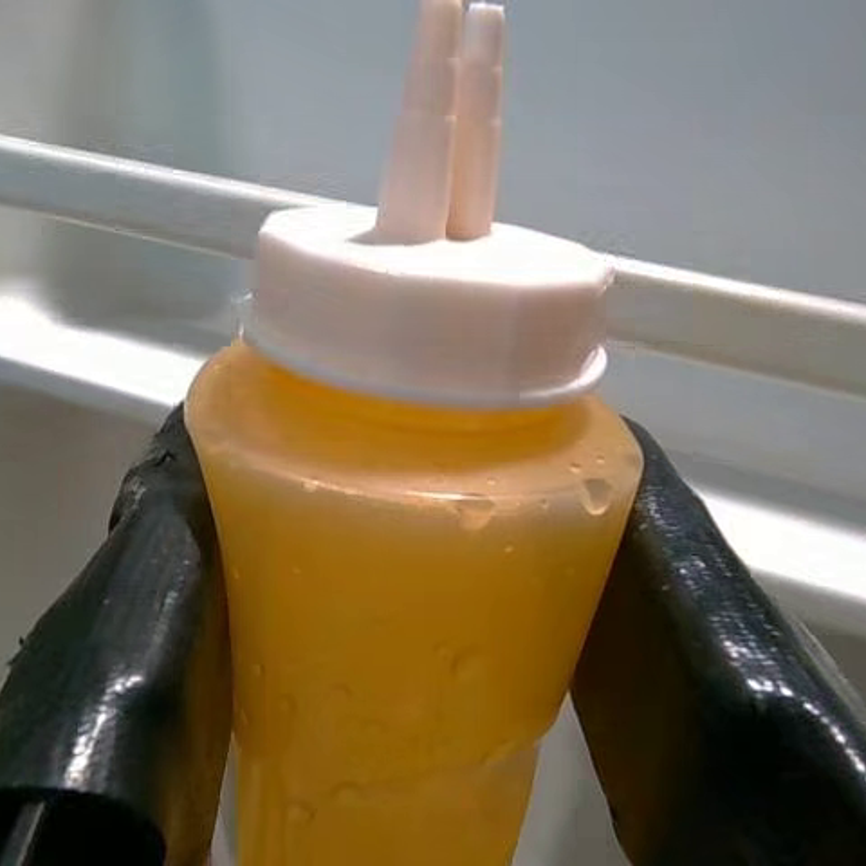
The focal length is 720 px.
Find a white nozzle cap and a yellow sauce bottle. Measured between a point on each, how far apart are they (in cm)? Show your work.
White nozzle cap: at (415, 298), depth: about 5.7 cm
Yellow sauce bottle: at (421, 477), depth: about 5.9 cm
Offset in the image plane: about 1.4 cm
Depth offset = 5.9 - 5.7 = 0.2 cm
Straight-line distance = sqrt(offset in the image plane^2 + depth offset^2) = sqrt(1.4^2 + 0.2^2) = 1.4 cm
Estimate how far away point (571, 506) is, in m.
0.060
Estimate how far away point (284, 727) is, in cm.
7.2
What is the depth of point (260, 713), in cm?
7.2
